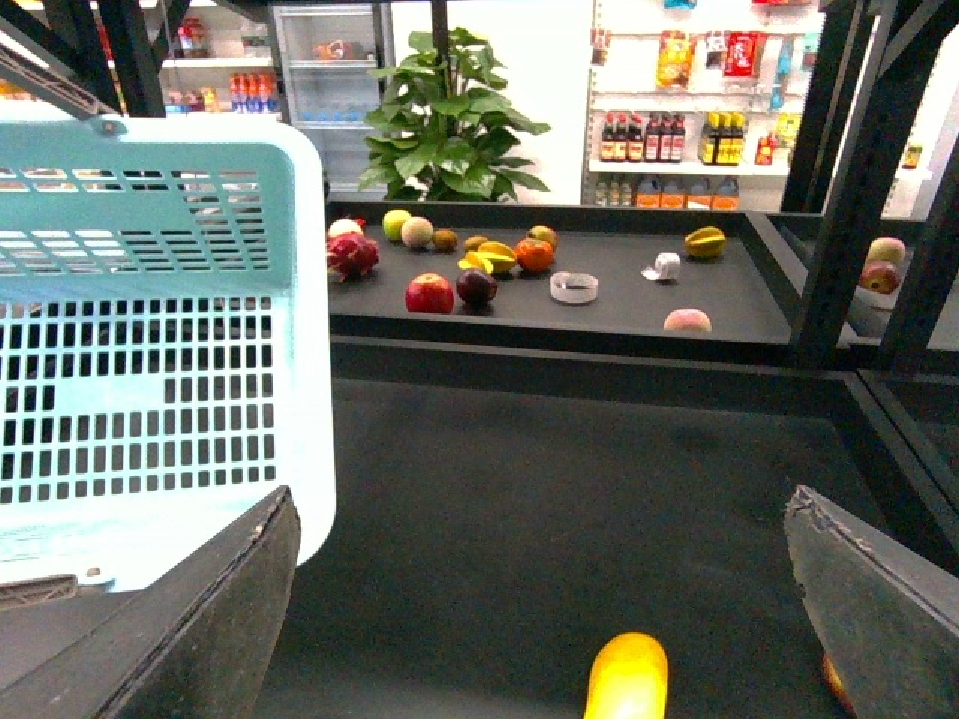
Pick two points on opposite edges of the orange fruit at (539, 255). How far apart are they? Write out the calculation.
True span ≈ 8.2 cm
Edge pixels: (516, 255), (553, 255)
Span in the image = 553 - 516 = 37 px
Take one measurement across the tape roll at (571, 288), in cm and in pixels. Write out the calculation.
True span ≈ 9.2 cm
Edge pixels: (550, 287), (597, 287)
Span in the image = 597 - 550 = 47 px
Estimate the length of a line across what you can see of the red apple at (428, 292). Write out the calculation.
True span ≈ 8.7 cm
Edge pixels: (406, 292), (453, 292)
Span in the image = 453 - 406 = 47 px
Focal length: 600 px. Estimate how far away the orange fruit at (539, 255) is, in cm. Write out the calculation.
Distance from the camera = focal length · true span / span in the image = 600 · 8.2 / 37 = 133.0 cm
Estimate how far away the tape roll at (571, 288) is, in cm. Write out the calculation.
Distance from the camera = focal length · true span / span in the image = 600 · 9.2 / 47 = 117.4 cm
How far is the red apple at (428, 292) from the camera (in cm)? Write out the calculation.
Distance from the camera = focal length · true span / span in the image = 600 · 8.7 / 47 = 111.1 cm
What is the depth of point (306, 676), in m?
0.537
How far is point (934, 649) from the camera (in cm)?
7.0
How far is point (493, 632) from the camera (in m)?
0.573
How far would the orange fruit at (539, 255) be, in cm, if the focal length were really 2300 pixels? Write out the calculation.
Distance from the camera = focal length · true span / span in the image = 2300 · 8.2 / 37 = 509.7 cm
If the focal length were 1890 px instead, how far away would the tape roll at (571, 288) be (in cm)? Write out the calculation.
Distance from the camera = focal length · true span / span in the image = 1890 · 9.2 / 47 = 370.0 cm
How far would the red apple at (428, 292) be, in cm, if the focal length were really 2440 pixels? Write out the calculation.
Distance from the camera = focal length · true span / span in the image = 2440 · 8.7 / 47 = 451.7 cm
